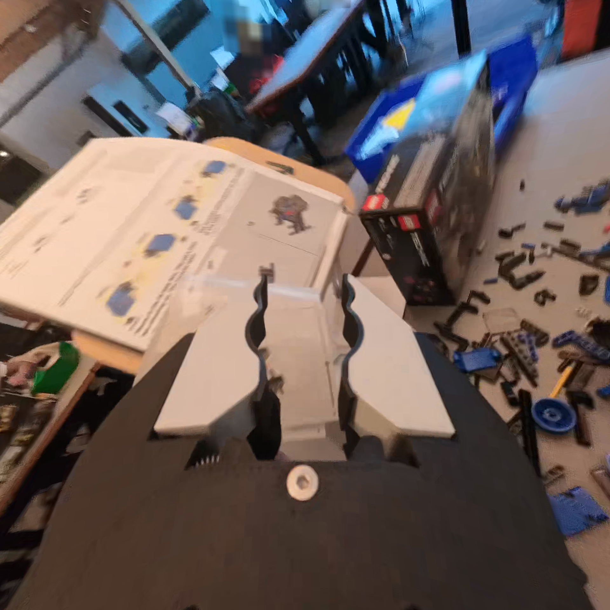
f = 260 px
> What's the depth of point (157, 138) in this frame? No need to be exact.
Estimated at 38 centimeters.
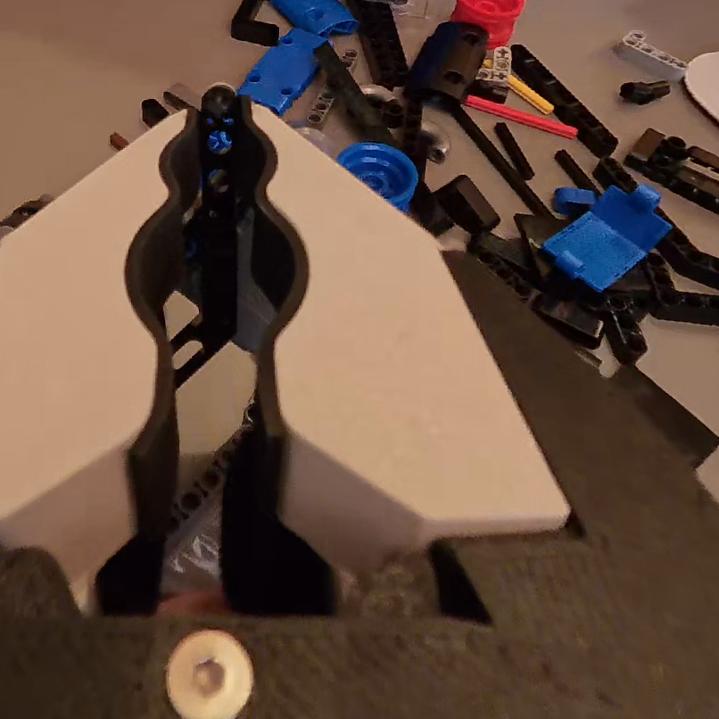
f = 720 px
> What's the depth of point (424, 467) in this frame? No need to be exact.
Estimated at 7 centimeters.
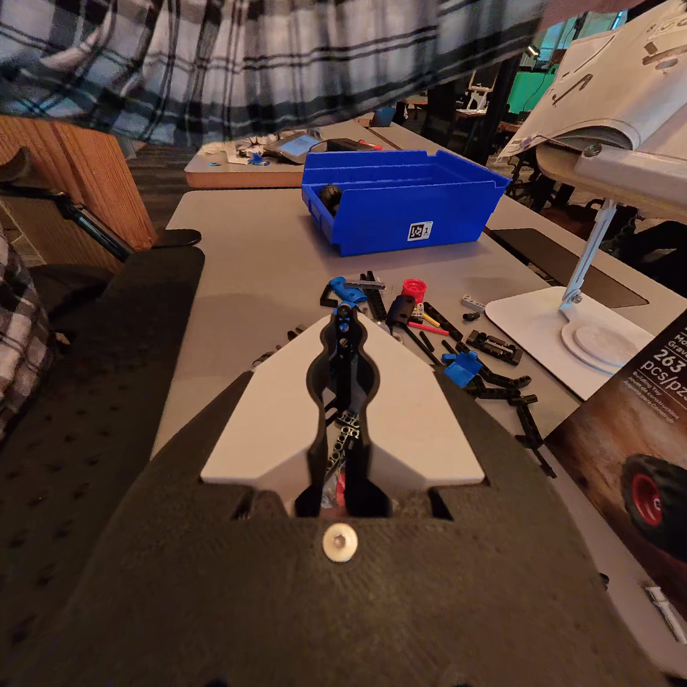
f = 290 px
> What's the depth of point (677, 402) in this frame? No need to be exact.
Estimated at 16 centimeters.
